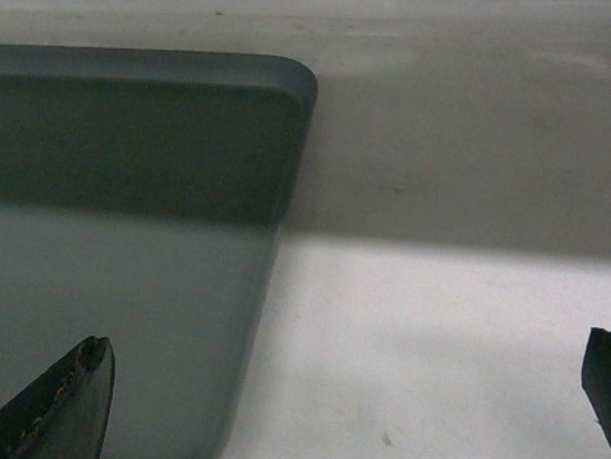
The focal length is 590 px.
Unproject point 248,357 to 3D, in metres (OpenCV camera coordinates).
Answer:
(-0.021, 0.048, 0.222)

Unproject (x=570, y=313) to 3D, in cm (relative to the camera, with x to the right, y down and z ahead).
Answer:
(10.4, 3.3, 23.3)

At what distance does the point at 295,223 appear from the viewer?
27.3 cm

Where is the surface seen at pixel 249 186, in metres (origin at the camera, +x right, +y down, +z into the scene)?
(-0.027, -0.021, 0.286)

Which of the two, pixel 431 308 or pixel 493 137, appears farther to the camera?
pixel 493 137

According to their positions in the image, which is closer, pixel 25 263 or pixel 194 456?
pixel 194 456

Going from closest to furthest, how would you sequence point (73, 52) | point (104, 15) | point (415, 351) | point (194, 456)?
point (194, 456) < point (415, 351) < point (73, 52) < point (104, 15)

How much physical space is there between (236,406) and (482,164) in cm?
17.4

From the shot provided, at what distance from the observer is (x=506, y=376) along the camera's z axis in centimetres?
21.4

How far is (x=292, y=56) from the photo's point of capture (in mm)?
383

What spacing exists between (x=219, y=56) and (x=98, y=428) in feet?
0.952

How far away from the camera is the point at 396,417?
0.669 feet

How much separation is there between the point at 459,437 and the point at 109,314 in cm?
14.0

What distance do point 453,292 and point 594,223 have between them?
0.080 meters

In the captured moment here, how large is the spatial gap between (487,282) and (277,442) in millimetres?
108

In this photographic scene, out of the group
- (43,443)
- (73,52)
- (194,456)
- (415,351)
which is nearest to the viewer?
(43,443)

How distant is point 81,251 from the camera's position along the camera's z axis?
0.262 m

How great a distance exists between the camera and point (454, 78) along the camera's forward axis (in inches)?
14.03

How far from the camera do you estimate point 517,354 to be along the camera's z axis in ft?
0.722

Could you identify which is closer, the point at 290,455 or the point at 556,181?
the point at 290,455

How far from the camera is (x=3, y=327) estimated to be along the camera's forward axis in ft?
0.769

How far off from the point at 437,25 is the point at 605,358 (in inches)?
13.69

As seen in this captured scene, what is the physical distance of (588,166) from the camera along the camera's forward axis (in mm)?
295
